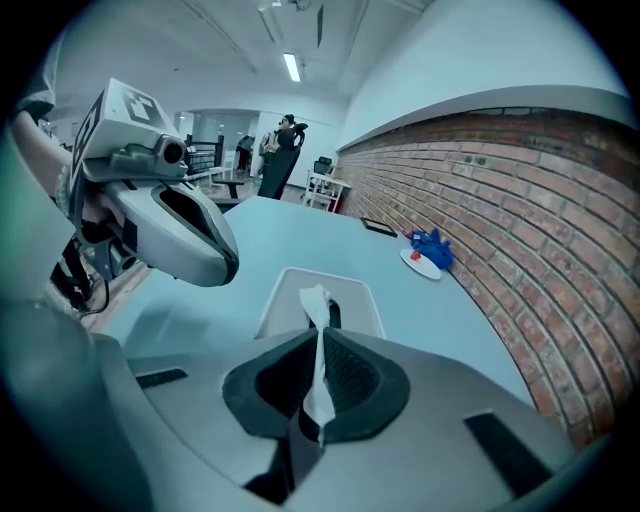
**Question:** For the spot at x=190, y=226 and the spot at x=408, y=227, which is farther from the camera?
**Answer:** the spot at x=408, y=227

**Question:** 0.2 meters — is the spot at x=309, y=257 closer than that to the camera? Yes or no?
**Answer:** no

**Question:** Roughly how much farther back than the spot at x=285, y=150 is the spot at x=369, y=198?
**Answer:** approximately 0.548 meters

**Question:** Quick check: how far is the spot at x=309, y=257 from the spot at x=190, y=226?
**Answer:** approximately 0.252 meters

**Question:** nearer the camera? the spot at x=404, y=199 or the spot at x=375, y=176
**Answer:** the spot at x=404, y=199

